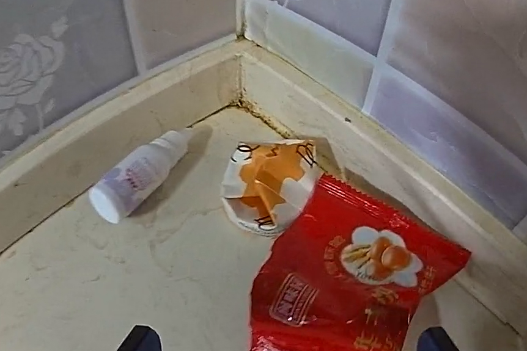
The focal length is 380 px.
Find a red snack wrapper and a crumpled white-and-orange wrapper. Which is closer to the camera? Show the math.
Red snack wrapper: pixel (344, 304), depth ≈ 15.2 cm
Crumpled white-and-orange wrapper: pixel (268, 188), depth ≈ 18.1 cm
Depths: 15.2 < 18.1
Closer: red snack wrapper
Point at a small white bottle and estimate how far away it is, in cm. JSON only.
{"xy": [139, 179], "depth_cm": 17.3}
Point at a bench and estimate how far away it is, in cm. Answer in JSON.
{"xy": [26, 329], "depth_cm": 14.9}
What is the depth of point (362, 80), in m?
0.175
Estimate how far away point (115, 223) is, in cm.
17.6
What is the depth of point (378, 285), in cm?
15.8
